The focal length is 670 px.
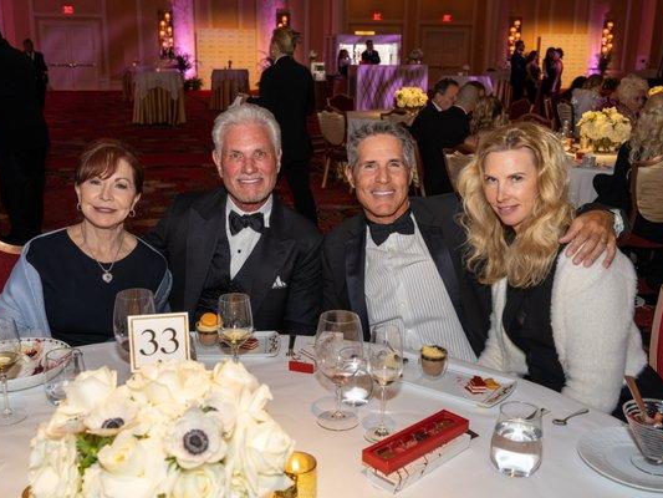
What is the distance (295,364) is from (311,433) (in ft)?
1.11

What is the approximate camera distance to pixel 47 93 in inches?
782

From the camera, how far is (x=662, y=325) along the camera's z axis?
6.96ft

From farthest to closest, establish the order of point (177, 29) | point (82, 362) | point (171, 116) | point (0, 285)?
point (177, 29) → point (171, 116) → point (0, 285) → point (82, 362)

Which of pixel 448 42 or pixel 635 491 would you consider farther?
pixel 448 42

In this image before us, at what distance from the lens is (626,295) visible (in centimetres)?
193

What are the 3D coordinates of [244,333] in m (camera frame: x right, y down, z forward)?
(-0.23, 0.22, 1.75)

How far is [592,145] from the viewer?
234 inches

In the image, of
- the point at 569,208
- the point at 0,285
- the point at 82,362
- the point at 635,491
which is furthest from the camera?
the point at 0,285

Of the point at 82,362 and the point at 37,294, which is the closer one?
the point at 82,362

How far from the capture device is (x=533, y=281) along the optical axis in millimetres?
2042

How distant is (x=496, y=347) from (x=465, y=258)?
34cm

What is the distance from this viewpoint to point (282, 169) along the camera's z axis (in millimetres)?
6215

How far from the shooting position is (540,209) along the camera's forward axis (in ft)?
6.93

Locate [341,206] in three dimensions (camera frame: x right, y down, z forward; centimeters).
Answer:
(11, -47, 734)

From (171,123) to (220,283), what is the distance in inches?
458

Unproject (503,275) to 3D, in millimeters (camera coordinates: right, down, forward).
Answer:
(555, 87, 2166)

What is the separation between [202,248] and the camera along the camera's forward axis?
2.59m

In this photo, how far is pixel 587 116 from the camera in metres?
5.84

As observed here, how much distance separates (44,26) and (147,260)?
20.5 metres

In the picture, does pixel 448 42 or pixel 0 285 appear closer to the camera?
pixel 0 285

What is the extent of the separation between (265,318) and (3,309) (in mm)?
936

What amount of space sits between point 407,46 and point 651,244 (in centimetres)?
1811
